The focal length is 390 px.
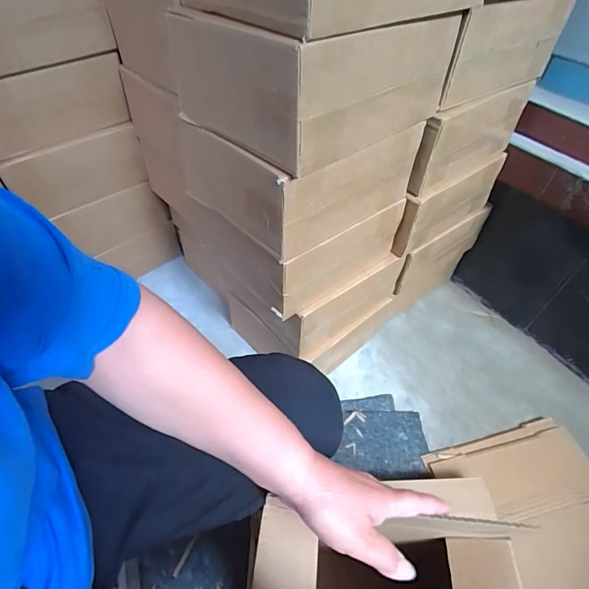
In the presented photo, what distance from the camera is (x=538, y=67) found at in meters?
0.616

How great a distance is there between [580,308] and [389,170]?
1.889 ft

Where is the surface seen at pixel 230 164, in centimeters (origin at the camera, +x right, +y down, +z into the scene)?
(-8.3, -16.9, 50.0)

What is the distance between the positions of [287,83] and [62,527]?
1.386 ft

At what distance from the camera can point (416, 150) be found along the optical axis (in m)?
0.559

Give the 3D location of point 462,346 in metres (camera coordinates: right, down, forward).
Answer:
(0.380, 0.118, 0.902)

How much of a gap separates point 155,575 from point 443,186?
762 mm

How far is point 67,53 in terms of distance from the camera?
0.585 metres

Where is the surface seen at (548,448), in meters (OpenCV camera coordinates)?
(0.476, 0.290, 0.759)

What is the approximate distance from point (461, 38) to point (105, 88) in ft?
1.878

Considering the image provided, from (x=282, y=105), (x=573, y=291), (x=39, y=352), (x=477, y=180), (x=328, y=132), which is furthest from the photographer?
(x=573, y=291)

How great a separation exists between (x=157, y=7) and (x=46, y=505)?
563 millimetres

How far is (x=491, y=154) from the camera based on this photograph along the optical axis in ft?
2.288

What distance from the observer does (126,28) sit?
58.1cm

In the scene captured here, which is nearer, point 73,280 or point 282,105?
point 73,280

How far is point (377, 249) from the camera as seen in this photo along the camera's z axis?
66.9 centimetres

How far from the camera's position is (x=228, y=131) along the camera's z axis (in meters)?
0.471

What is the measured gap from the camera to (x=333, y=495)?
1.048 ft

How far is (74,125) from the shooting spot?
26.05 inches

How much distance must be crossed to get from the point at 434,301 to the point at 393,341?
0.166 metres

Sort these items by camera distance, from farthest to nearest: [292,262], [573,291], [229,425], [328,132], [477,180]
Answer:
[573,291], [477,180], [292,262], [328,132], [229,425]

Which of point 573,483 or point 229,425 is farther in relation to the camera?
point 573,483
